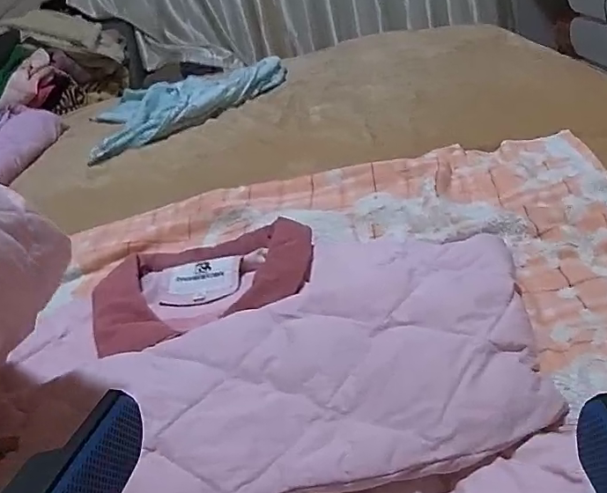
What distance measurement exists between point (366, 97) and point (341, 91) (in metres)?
0.106

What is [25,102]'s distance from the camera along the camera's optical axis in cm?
183.3

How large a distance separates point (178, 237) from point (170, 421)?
38.4 cm

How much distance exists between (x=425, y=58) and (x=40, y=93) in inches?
58.44

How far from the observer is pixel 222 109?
121.1cm

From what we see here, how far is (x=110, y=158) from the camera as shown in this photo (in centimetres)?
111.7

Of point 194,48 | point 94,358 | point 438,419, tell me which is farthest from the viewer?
point 194,48

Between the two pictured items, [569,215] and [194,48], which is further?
[194,48]

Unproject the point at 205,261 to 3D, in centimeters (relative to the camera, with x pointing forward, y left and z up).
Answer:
(56.3, 10.3, -1.5)

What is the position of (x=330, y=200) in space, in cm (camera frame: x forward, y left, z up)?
(65.3, -3.3, 5.6)

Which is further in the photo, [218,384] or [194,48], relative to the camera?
[194,48]

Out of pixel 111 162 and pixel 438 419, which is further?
pixel 111 162

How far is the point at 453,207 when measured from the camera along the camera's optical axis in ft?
1.837

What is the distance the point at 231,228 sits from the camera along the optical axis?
2.171 ft

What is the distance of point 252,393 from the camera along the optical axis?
0.338 meters

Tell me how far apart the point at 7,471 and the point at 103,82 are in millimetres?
2289

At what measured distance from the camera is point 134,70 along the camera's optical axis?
2.485 metres

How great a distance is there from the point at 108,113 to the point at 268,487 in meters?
1.483

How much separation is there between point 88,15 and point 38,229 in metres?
2.640

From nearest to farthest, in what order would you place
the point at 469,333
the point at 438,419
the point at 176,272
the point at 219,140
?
the point at 438,419, the point at 469,333, the point at 176,272, the point at 219,140

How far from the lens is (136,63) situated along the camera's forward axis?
2517mm

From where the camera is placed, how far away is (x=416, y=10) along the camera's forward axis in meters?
2.565

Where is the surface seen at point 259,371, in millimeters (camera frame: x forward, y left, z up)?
(354, 30, -83)
